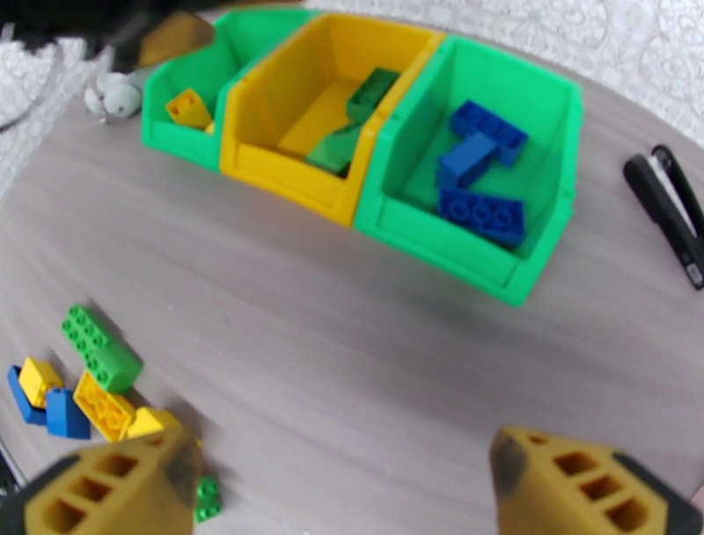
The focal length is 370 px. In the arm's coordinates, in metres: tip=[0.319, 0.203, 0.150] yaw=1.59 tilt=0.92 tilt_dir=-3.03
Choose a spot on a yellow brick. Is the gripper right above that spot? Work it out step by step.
Yellow brick: at (150, 421)
Going straight down, the gripper lands at: (381, 440)
Gap right in the image ≈ -0.150 m
Gap up in the image ≈ 0.002 m
Image right, in the arm's axes = (cos(yaw), sin(yaw)) = (cos(1.59), sin(1.59)) = (-0.019, 1.000)
Image up, in the arm's axes = (-sin(yaw), cos(yaw)) = (-1.000, -0.019)
Move = gap right * image right + gap up * image up = -0.150 * (-0.019, 1.000) + 0.002 * (-1.000, -0.019) = (0.001, -0.150) m
Target = tip + move = (0.319, 0.203) + (0.001, -0.150) = (0.320, 0.053) m
Length of the move = sqrt(0.001^2 + (-0.150)^2) = 0.150 m
Lined up (within 0.02 m)? 0.150 >= 0.02, so no
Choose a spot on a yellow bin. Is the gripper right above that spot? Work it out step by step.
Yellow bin: at (287, 105)
Going straight down, the gripper lands at: (381, 440)
Gap right in the image ≈ -0.068 m
Gap up in the image ≈ 0.261 m
Image right, in the arm's axes = (cos(yaw), sin(yaw)) = (cos(1.59), sin(1.59)) = (-0.019, 1.000)
Image up, in the arm's axes = (-sin(yaw), cos(yaw)) = (-1.000, -0.019)
Move = gap right * image right + gap up * image up = -0.068 * (-0.019, 1.000) + 0.261 * (-1.000, -0.019) = (-0.260, -0.073) m
Target = tip + move = (0.319, 0.203) + (-0.260, -0.073) = (0.059, 0.130) m
Length of the move = sqrt((-0.260)^2 + (-0.073)^2) = 0.270 m
Lined up (within 0.02 m)? 0.270 >= 0.02, so no
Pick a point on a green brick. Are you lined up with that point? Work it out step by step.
Green brick: at (113, 366)
Going straight down, the gripper lands at: (381, 440)
Gap right in the image ≈ -0.196 m
Gap up in the image ≈ 0.038 m
Image right, in the arm's axes = (cos(yaw), sin(yaw)) = (cos(1.59), sin(1.59)) = (-0.019, 1.000)
Image up, in the arm's axes = (-sin(yaw), cos(yaw)) = (-1.000, -0.019)
Move = gap right * image right + gap up * image up = -0.196 * (-0.019, 1.000) + 0.038 * (-1.000, -0.019) = (-0.034, -0.197) m
Target = tip + move = (0.319, 0.203) + (-0.034, -0.197) = (0.285, 0.006) m
Length of the move = sqrt((-0.034)^2 + (-0.197)^2) = 0.200 m
Lined up (within 0.02 m)? 0.200 >= 0.02, so no
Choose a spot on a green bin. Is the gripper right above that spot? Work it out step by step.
Green bin: at (539, 101)
Going straight down, the gripper lands at: (381, 440)
Gap right in the image ≈ 0.146 m
Gap up in the image ≈ 0.235 m
Image right, in the arm's axes = (cos(yaw), sin(yaw)) = (cos(1.59), sin(1.59)) = (-0.019, 1.000)
Image up, in the arm's axes = (-sin(yaw), cos(yaw)) = (-1.000, -0.019)
Move = gap right * image right + gap up * image up = 0.146 * (-0.019, 1.000) + 0.235 * (-1.000, -0.019) = (-0.238, 0.142) m
Target = tip + move = (0.319, 0.203) + (-0.238, 0.142) = (0.081, 0.345) m
Length of the move = sqrt((-0.238)^2 + 0.142^2) = 0.277 m
Lined up (within 0.02 m)? 0.277 >= 0.02, so no
